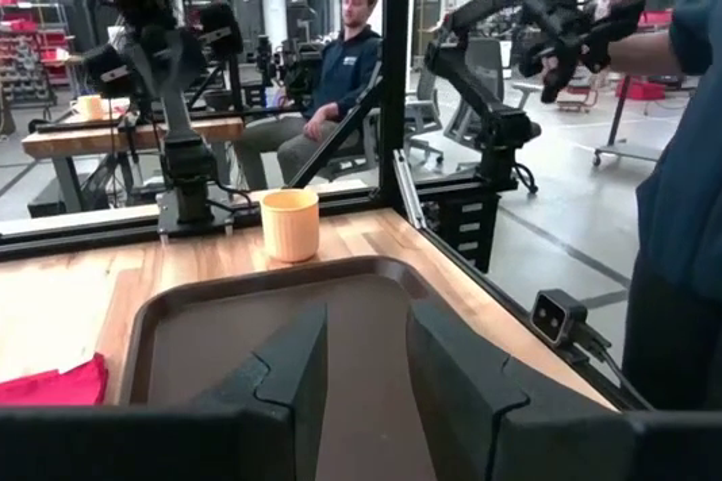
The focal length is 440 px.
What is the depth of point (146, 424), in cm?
3.5
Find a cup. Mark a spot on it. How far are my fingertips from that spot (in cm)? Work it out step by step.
Where the fingertips would meet: pixel (373, 323), depth ≈ 11.0 cm
Cup: pixel (290, 204), depth ≈ 68.3 cm
Ahead = object depth - fingertip depth = 68.3 - 11.0 = 57.3 cm
Right of the fingertips ≈ -7.7 cm
Down from the fingertips ≈ -8.5 cm
Total distance = √(ahead² + right² + down²) = √(57.3² + (-7.7)² + (-8.5)²) = 58.4 cm
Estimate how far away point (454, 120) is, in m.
3.239
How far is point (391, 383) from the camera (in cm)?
43.1
